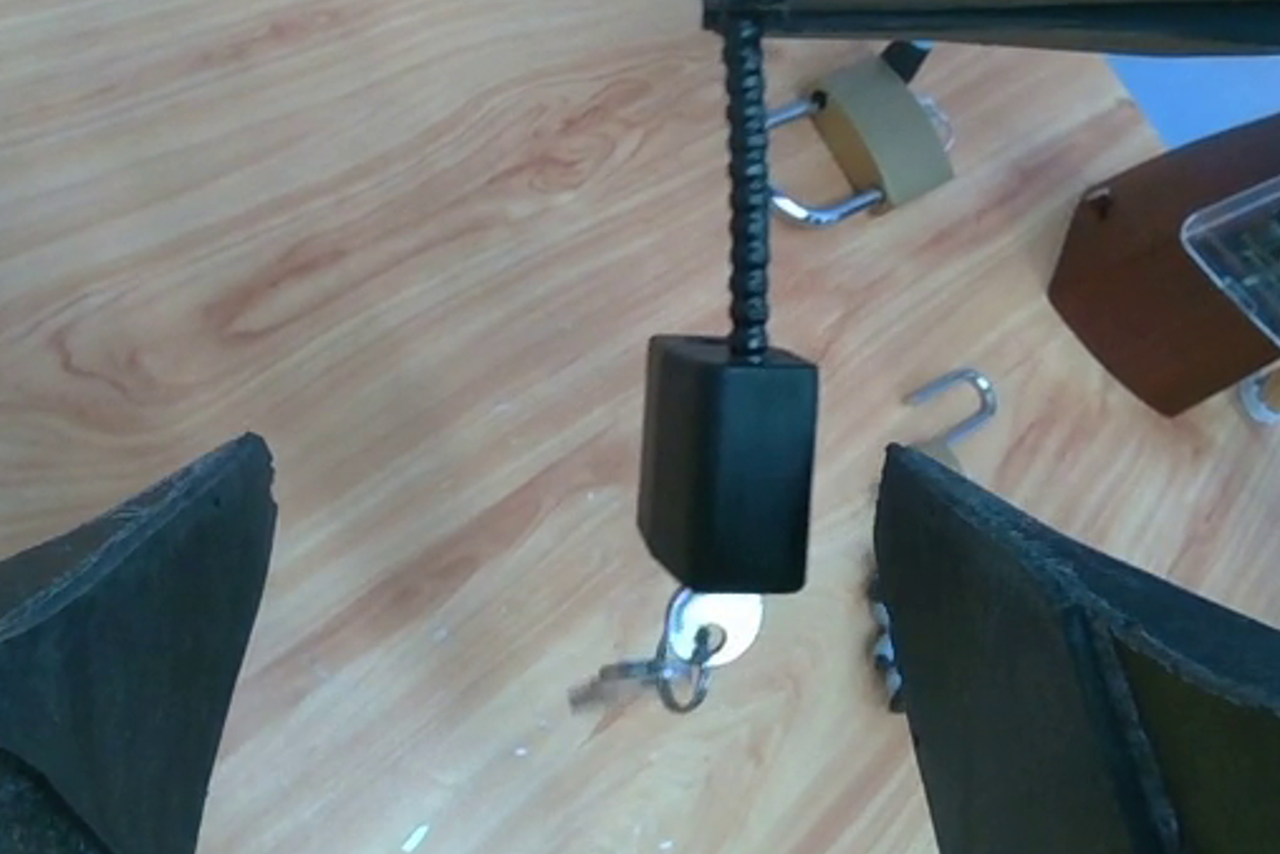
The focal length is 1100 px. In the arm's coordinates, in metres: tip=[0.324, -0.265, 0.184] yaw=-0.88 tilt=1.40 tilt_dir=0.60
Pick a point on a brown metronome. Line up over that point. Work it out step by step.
Brown metronome: at (1243, 241)
Going straight down, the gripper lands at: (267, 681)
Error right in the image: about 0.376 m
Error up in the image: about 0.207 m
Image right, in the arm's axes = (cos(yaw), sin(yaw)) = (cos(-0.88), sin(-0.88)) = (0.637, -0.771)
Image up, in the arm's axes = (-sin(yaw), cos(yaw)) = (0.771, 0.637)
Move = error right * image right + error up * image up = 0.376 * (0.637, -0.771) + 0.207 * (0.771, 0.637) = (0.399, -0.158) m
New position = tip + move = (0.324, -0.265) + (0.399, -0.158) = (0.723, -0.423) m
Distance to move = sqrt(0.399^2 + (-0.158)^2) = 0.429 m
Lined up to begin with (within 0.02 m)? 0.429 >= 0.02, so no
